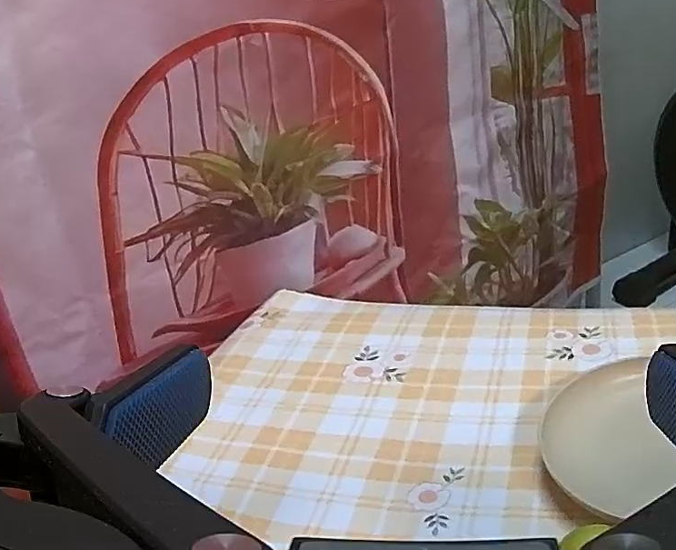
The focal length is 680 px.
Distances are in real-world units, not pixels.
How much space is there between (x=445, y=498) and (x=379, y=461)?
6.7cm

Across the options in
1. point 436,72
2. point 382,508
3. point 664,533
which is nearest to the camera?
point 664,533

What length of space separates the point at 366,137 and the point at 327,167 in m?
0.071

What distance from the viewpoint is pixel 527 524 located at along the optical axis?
16.96 inches

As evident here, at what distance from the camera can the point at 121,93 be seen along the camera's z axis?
653 millimetres

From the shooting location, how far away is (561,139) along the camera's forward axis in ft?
3.621

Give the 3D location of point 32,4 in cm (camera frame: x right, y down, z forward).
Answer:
(-30.0, -24.5, 56.5)

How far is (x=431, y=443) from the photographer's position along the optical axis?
0.528 metres

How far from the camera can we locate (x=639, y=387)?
51.8cm

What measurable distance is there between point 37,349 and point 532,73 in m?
0.828

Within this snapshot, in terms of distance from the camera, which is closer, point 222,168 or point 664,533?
point 664,533

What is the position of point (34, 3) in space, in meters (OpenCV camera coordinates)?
(-0.299, -0.247, 0.566)

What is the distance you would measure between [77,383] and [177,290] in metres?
0.158

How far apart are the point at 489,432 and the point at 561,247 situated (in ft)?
2.399

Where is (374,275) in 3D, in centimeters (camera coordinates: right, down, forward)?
(5.0, 0.1, 93.8)

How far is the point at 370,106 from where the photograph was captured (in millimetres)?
852

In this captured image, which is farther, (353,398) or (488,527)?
(353,398)

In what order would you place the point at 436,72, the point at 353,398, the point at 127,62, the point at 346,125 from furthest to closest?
the point at 436,72
the point at 346,125
the point at 127,62
the point at 353,398

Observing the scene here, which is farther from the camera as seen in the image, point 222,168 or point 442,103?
point 442,103

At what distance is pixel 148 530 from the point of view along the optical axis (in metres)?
0.069

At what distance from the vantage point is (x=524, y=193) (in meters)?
1.085

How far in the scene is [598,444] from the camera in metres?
0.479

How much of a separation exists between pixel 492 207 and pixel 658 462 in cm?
65.1
